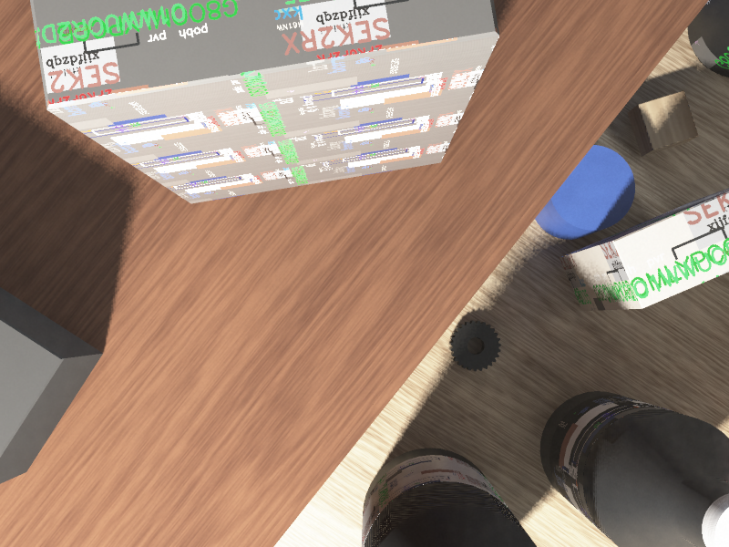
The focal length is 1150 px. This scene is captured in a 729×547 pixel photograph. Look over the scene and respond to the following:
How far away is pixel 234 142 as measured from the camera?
299 millimetres

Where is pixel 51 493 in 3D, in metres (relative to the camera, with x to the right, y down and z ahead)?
(-0.111, 0.078, 0.408)

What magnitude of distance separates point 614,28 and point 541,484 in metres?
0.403

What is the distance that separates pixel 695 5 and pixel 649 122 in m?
0.317

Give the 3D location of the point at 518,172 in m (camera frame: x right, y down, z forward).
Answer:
(0.055, -0.036, 0.412)

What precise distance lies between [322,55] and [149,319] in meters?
0.205

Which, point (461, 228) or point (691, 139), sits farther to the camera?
point (691, 139)

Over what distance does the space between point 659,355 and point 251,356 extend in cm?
41.3

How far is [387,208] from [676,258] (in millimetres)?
232

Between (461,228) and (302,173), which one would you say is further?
(461,228)

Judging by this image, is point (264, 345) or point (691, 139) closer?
point (264, 345)

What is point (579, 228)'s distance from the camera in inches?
26.62

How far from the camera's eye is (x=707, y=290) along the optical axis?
0.752 meters

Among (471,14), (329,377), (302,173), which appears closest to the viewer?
(471,14)

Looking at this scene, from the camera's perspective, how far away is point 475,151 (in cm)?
41.2

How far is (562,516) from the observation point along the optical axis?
74.7 cm

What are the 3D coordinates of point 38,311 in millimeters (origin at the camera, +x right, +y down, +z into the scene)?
(-116, 13, 411)

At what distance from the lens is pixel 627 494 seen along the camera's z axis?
540 mm

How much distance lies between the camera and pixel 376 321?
41.0cm

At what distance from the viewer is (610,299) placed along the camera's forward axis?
0.653m

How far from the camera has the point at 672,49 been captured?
0.758m

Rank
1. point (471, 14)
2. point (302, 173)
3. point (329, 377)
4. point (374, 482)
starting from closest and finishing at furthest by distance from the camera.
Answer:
point (471, 14)
point (302, 173)
point (329, 377)
point (374, 482)

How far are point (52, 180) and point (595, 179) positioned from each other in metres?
0.362
